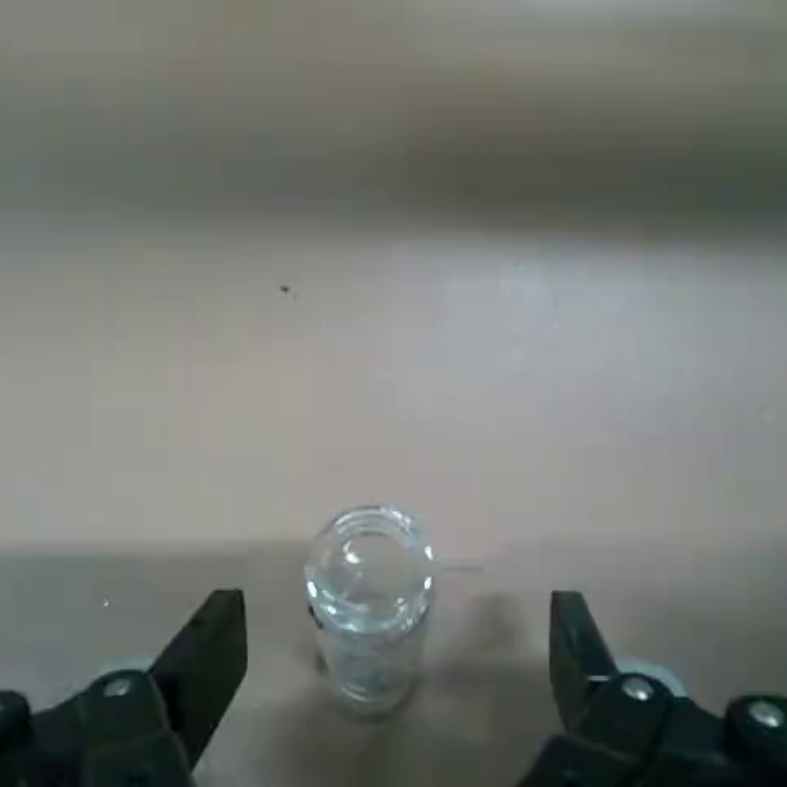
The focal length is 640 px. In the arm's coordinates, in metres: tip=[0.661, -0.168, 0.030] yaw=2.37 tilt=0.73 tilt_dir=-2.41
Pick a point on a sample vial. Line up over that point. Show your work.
Sample vial: pixel (374, 615)
Spot straight below the gripper: (400, 608)
Gap right in the image ≈ -0.006 m
Gap up in the image ≈ -0.008 m
Image right, in the arm's axes = (cos(yaw), sin(yaw)) = (cos(2.37), sin(2.37)) = (-0.717, 0.697)
Image up, in the arm's axes = (-sin(yaw), cos(yaw)) = (-0.697, -0.717)
Move = gap right · image right + gap up · image up = -0.006 · (-0.717, 0.697) + (-0.008) · (-0.697, -0.717) = (0.010, 0.002) m
Goal = tip + move = (0.661, -0.168) + (0.010, 0.002) = (0.671, -0.166) m
Length of the move = √(0.010² + 0.002²) = 0.010 m
Already lined up (within 0.02 m)? 0.010 < 0.02, so yes
